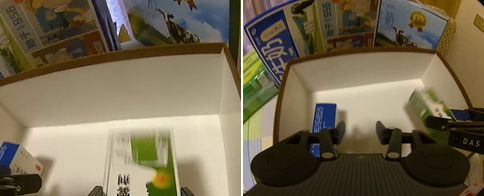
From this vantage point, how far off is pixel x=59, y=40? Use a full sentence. Pixel x=59, y=40 has a depth from the camera of 30.0 cm.
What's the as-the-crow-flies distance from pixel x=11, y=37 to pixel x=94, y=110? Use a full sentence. In the real scene, pixel x=11, y=37 and pixel x=94, y=110 are separated by 16.7 cm, point to point.
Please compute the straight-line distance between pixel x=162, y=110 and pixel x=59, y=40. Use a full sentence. As the crow flies, pixel x=162, y=110 to pixel x=59, y=40 is 17.6 cm.
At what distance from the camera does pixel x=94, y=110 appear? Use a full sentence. Relative to the camera, pixel x=94, y=110 sits at a depth of 31.1 cm.
